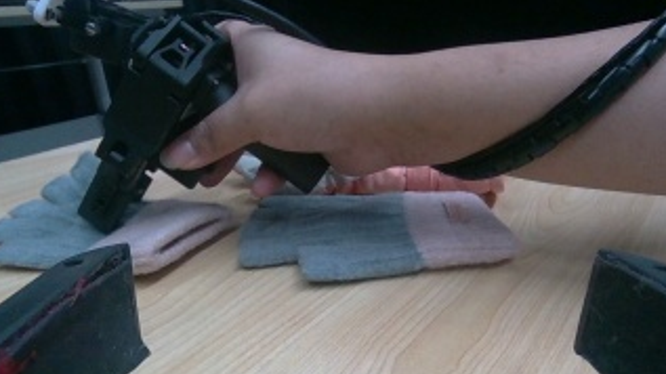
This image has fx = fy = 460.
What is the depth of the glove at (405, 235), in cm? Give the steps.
Physical span ≈ 15.8 cm
Edges: (239, 240), (510, 233)
Span in pixels = √((510 − 239)² + (240 − 233)²) = 271 px
Depth = focal length × physical span ÷ span in pixels = 460 × 15.8 ÷ 271 = 26.8 cm
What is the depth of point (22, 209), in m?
0.32
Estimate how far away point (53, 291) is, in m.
0.07
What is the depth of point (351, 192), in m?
0.33
